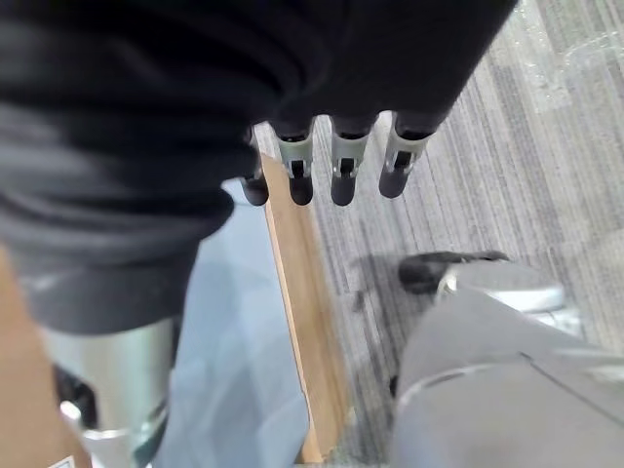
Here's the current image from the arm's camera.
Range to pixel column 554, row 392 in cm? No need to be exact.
13 centimetres
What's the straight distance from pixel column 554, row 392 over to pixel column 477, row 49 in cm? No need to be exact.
14 centimetres
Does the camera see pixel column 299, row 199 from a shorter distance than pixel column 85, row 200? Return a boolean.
False
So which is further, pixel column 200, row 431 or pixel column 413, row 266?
Pixel column 413, row 266
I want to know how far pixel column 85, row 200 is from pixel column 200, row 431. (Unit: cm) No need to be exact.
27 centimetres
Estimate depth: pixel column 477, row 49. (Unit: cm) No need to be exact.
7 centimetres
